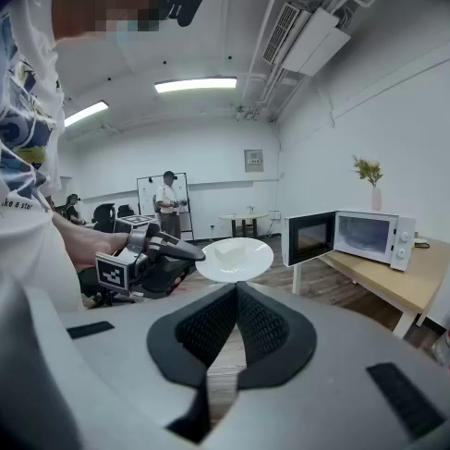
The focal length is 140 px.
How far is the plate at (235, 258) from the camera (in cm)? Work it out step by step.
Physical span ≈ 12.9 cm
Opposite edges: (204, 260), (273, 260)
Span in pixels = 273 − 204 = 69 px
Depth = focal length × physical span ÷ span in pixels = 140 × 12.9 ÷ 69 = 26.2 cm
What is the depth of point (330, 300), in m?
1.12
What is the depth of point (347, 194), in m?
1.50
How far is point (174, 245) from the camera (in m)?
0.24
